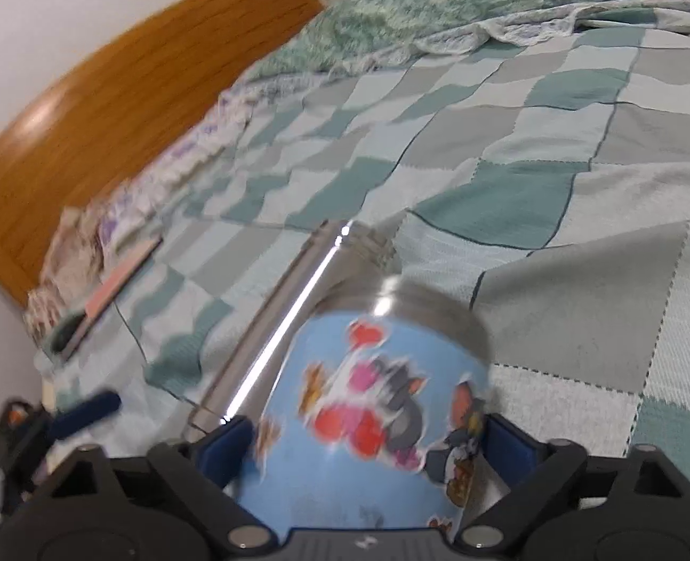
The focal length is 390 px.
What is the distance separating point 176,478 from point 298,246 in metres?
0.30

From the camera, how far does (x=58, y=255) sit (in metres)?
0.87

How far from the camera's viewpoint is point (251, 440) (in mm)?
111

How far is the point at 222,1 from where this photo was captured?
132.3 centimetres

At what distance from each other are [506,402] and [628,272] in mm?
91

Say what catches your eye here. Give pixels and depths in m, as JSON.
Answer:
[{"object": "blue cartoon cup", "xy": [366, 421], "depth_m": 0.094}]

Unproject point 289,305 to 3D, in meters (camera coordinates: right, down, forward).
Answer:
(-0.028, 0.012, 0.201)

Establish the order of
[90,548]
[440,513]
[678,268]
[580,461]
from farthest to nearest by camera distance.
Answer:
[678,268] > [440,513] > [580,461] > [90,548]

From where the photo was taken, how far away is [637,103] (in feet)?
0.83

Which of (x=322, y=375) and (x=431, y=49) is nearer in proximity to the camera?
(x=322, y=375)

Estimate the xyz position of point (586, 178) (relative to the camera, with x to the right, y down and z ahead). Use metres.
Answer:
(0.157, -0.072, 0.221)

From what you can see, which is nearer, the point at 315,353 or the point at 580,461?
the point at 580,461

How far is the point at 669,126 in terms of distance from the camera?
0.709ft

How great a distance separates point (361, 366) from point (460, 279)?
132 millimetres

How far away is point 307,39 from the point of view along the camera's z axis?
104.1cm

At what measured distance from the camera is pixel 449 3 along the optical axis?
687 mm

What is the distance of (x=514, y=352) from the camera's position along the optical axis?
0.567 feet

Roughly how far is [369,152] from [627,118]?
0.871 ft
